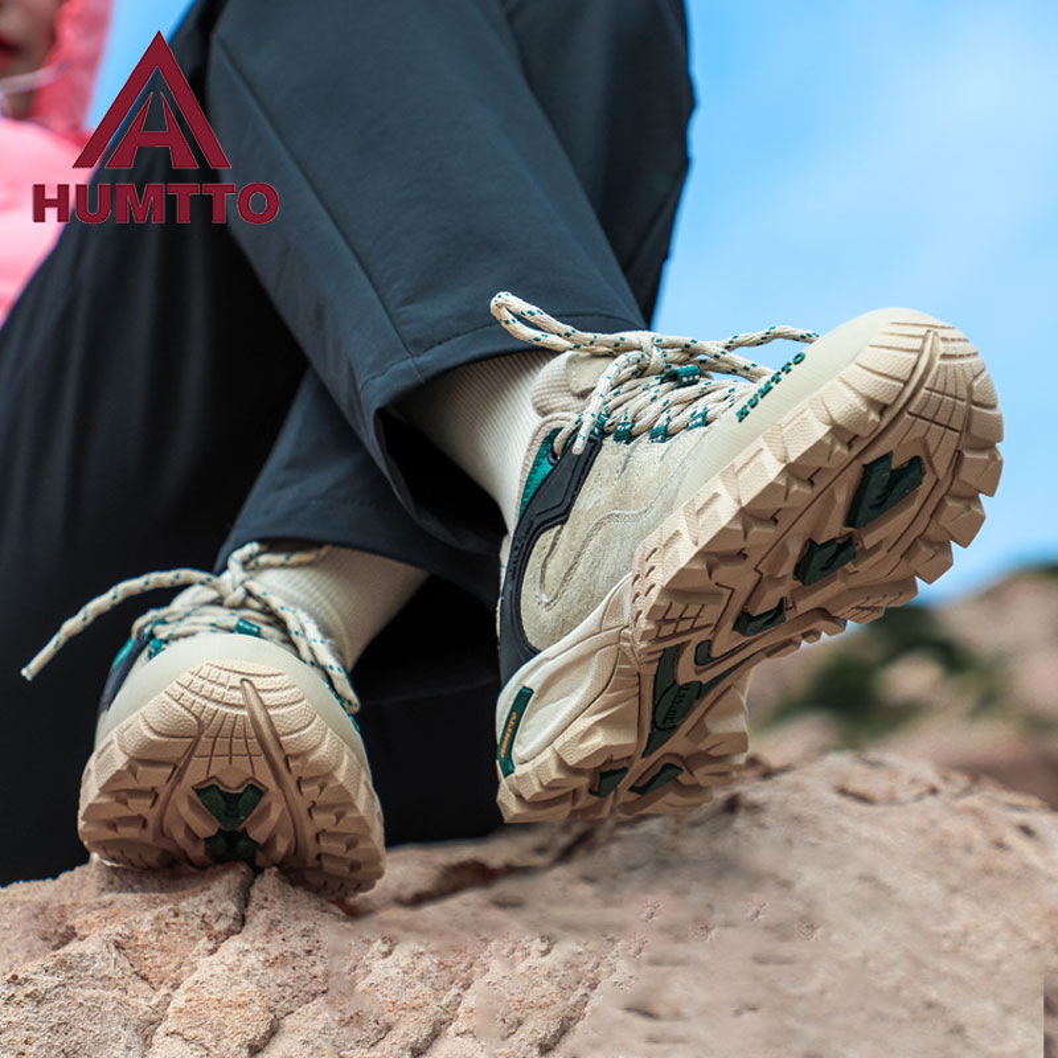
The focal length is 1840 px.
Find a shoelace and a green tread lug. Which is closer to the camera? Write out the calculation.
Shoelace: at (218, 612), depth ≈ 75.8 cm
Green tread lug: at (677, 694), depth ≈ 66.9 cm
Depths: 66.9 < 75.8
Closer: green tread lug
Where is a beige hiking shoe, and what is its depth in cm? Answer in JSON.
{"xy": [714, 536], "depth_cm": 61.8}
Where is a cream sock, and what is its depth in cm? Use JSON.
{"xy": [483, 421], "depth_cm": 76.0}
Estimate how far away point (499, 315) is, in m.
0.726
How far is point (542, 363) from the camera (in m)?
0.753
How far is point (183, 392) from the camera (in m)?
0.919
